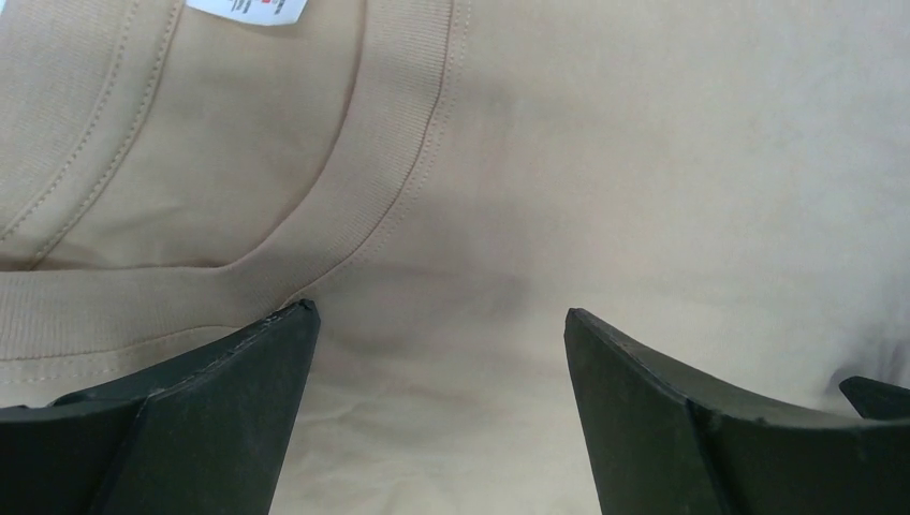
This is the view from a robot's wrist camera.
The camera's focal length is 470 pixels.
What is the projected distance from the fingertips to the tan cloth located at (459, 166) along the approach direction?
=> In the gripper's forward direction, the gap from the tips to the tan cloth located at (459, 166) measures 4.3cm.
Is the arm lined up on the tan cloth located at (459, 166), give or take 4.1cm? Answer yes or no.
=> Yes.
